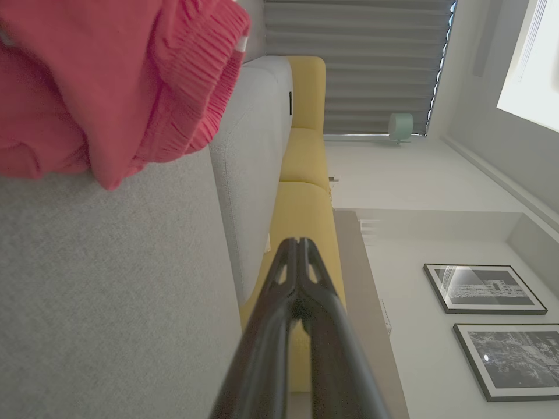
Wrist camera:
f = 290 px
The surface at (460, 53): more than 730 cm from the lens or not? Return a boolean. False
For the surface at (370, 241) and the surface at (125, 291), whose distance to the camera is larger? Checking the surface at (370, 241) against the surface at (125, 291), the farther from the camera turns out to be the surface at (370, 241).
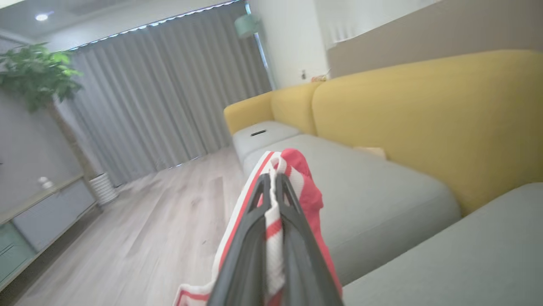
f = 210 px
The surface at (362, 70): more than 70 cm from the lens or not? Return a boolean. True
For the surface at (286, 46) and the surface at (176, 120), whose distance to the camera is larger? Checking the surface at (286, 46) against the surface at (176, 120), the farther from the camera turns out to be the surface at (176, 120).
